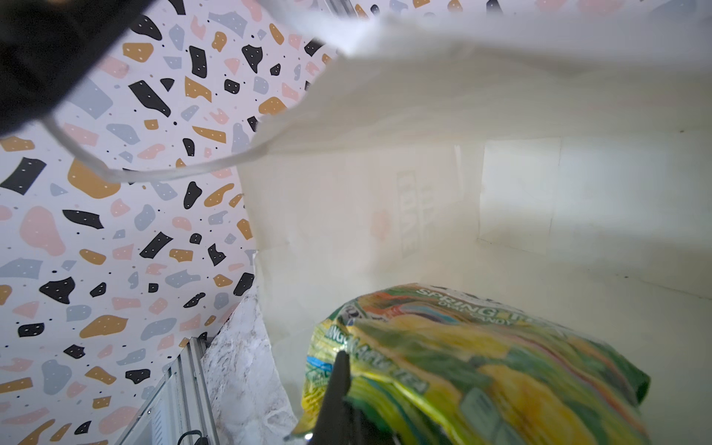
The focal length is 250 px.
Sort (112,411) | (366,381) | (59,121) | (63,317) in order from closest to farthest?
(366,381) < (59,121) < (63,317) < (112,411)

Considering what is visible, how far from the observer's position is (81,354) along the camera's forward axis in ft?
1.464

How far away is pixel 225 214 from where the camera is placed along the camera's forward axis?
0.531m

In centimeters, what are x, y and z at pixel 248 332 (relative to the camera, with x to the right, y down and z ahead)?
(-18.9, 19.0, 46.0)

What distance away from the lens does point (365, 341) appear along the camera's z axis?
88 mm

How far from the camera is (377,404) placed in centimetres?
6.7

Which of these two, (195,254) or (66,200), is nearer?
(66,200)

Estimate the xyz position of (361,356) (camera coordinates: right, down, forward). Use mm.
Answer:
(3, 42, 84)

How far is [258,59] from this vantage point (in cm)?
48.6

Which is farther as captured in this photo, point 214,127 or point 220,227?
point 220,227

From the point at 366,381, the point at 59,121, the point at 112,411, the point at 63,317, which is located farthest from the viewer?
the point at 112,411

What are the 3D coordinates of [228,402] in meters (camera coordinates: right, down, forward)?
(-0.198, 0.273, 0.402)

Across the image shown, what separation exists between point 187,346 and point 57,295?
23.4 cm

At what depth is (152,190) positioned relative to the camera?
44.9 centimetres

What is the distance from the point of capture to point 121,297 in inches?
18.10

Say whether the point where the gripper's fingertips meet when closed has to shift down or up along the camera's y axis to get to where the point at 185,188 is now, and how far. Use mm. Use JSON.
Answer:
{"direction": "up", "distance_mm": 109}

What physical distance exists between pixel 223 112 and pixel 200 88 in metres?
0.049

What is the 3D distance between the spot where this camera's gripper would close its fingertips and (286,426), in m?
0.316

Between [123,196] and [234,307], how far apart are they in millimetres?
309

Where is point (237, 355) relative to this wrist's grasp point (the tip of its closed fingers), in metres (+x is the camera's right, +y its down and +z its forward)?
(-0.205, 0.173, 0.352)

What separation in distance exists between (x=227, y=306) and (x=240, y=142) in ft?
1.147

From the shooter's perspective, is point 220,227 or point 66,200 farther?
point 220,227

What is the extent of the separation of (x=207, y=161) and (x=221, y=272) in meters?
0.226

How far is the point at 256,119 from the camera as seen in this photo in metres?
0.514

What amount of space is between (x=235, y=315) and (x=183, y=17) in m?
0.502

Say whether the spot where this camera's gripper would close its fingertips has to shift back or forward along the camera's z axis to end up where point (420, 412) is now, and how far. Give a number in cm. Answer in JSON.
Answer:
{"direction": "back", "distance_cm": 2.9}

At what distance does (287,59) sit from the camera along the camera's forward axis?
51.6cm
